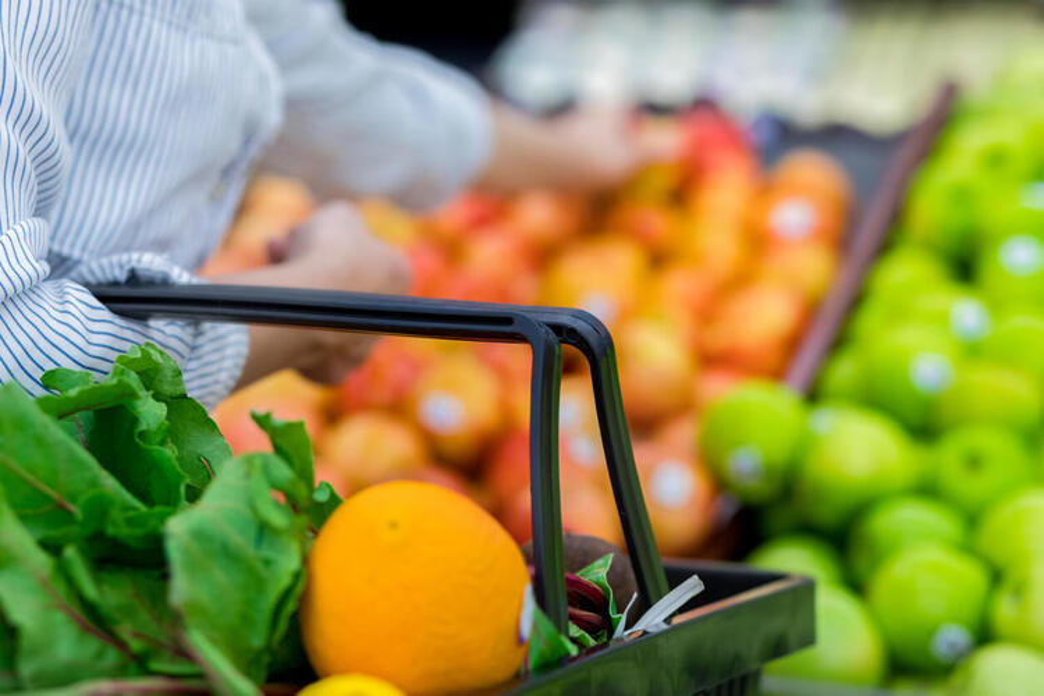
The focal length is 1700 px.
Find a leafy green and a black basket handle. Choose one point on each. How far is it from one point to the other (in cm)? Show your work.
Leafy green: pixel (238, 563), depth ~ 64.4 cm
Black basket handle: pixel (461, 327), depth ~ 68.2 cm
Difference in the image plane ~ 12.2 cm
Depth difference = 68.2 - 64.4 = 3.8 cm
Total distance = sqrt(difference in the image plane**2 + depth difference**2) = sqrt(12.2**2 + 3.8**2) = 12.8 cm
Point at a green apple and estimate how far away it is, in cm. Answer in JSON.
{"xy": [929, 604], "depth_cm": 101.3}
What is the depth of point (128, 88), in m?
0.815
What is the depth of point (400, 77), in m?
1.239
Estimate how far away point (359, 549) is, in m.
0.649
